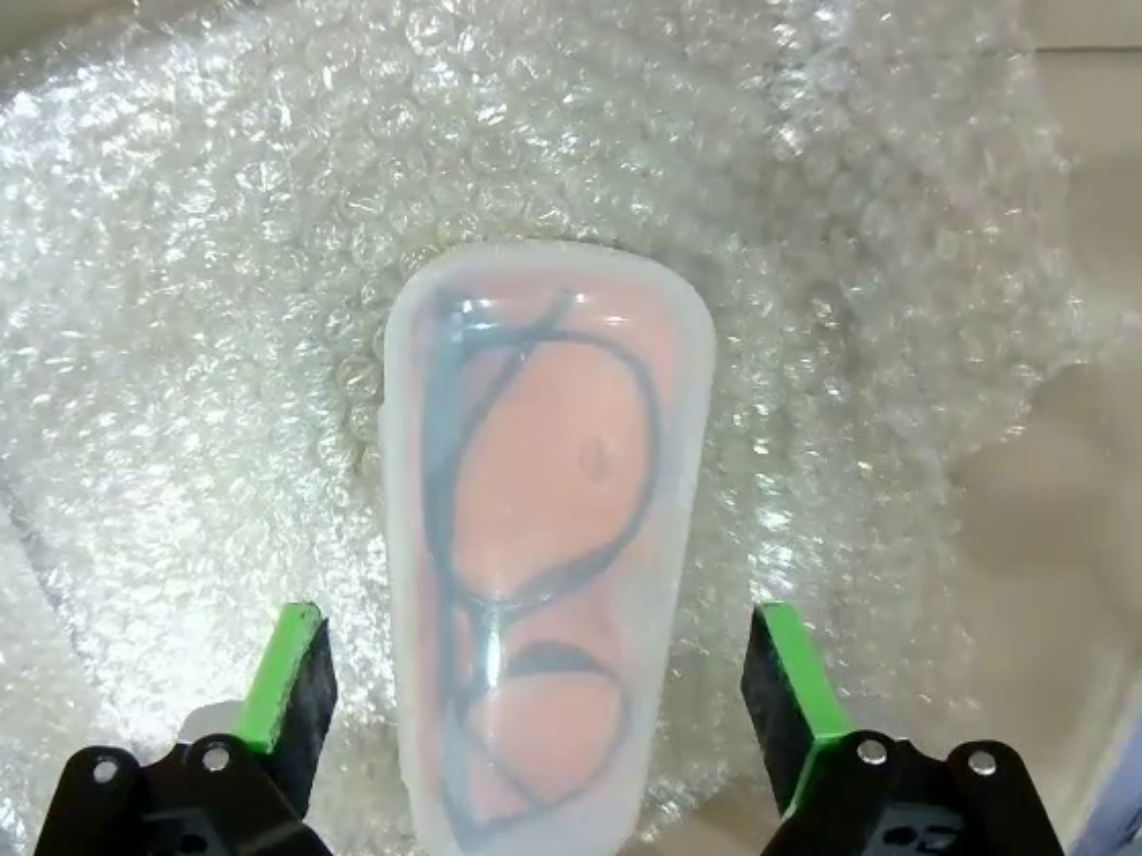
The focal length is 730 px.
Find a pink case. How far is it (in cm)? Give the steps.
Pixel: (540, 538)
Edge pixels: (389, 551), (681, 571)
Apparent size = sqrt((681 - 389)**2 + (571 - 551)**2) = 293 px
Actual size ~ 6.1 cm
Distance from the camera = focal length * actual size / apparent size = 730 * 6.1 / 293 = 15.2 cm
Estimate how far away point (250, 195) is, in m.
0.129
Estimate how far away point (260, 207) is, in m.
0.131
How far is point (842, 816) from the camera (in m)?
0.079
